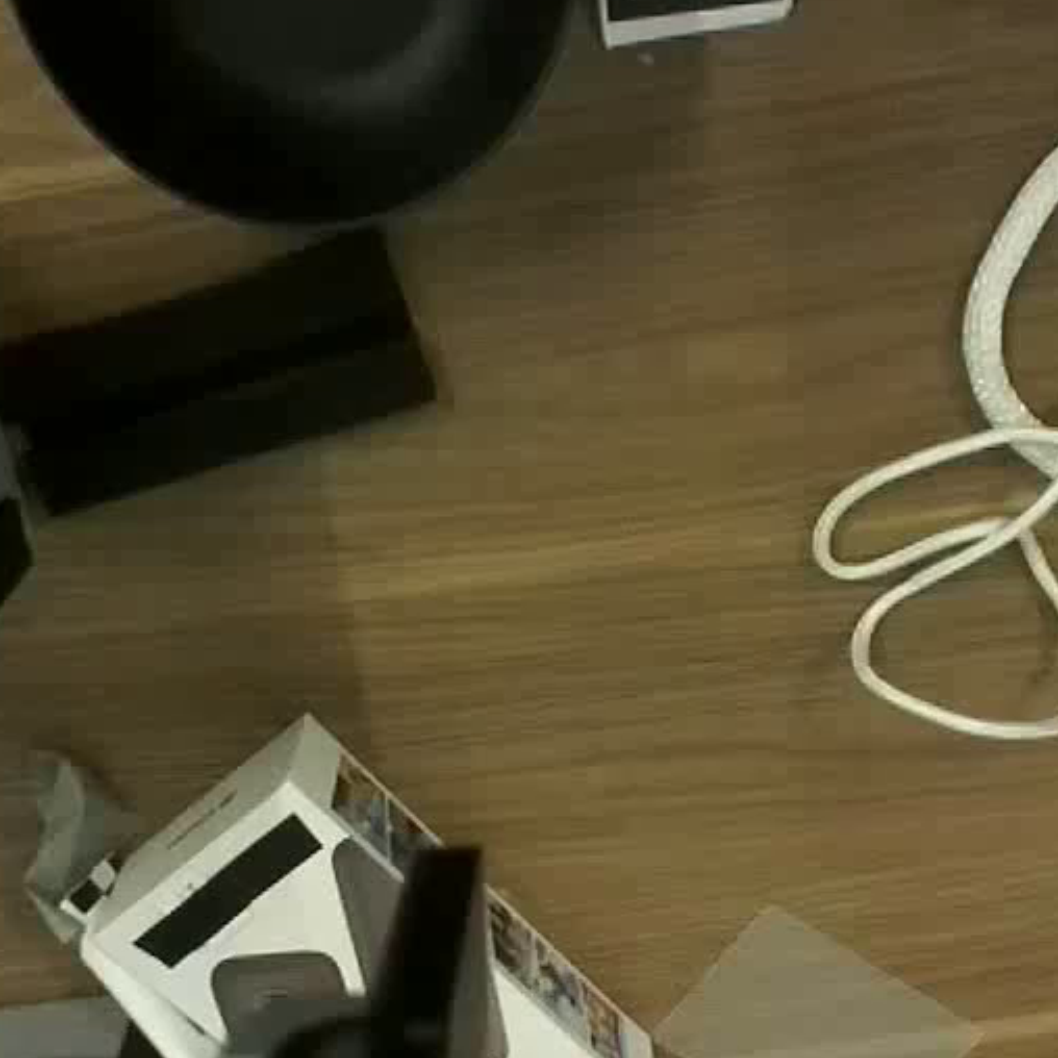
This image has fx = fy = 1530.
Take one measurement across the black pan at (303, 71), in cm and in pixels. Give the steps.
Real size ≈ 15.0 cm
Opposite edges: (53, 79), (540, 79)
Apparent size = 540 − 53 = 487 px
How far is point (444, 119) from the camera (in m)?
0.512
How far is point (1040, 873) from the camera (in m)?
0.700
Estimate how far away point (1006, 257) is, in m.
0.559
